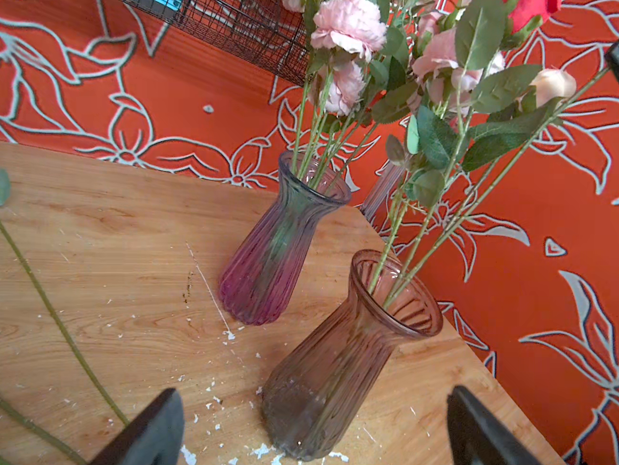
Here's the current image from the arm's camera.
Sorting the brownish vase at (338, 370) and the purple vase at (268, 261) by pixel row counted from the top, largest first, which ends up first in the list: the purple vase at (268, 261) or the brownish vase at (338, 370)?
The brownish vase

Sweeping a ruler's edge bottom-to-top across the picture, which object does it meet first, the purple vase at (268, 261) or the brownish vase at (338, 370)?
The brownish vase

